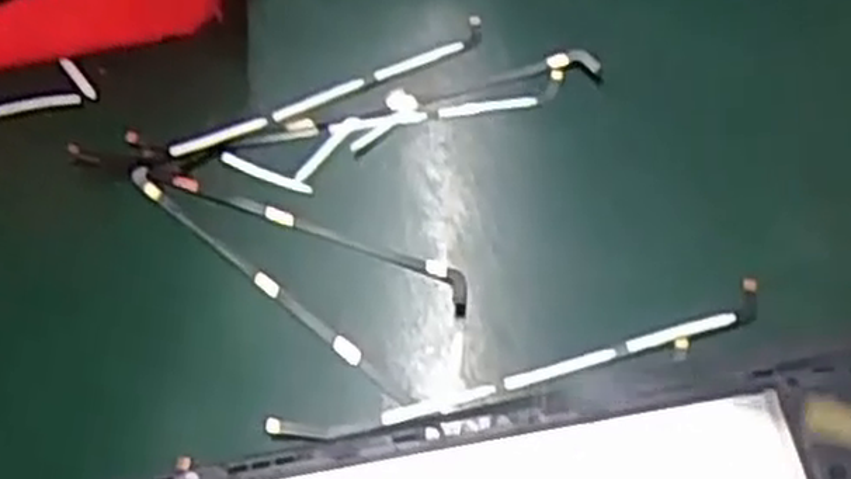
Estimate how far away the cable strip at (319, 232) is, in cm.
32.8
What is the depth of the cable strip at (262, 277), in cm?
32.1
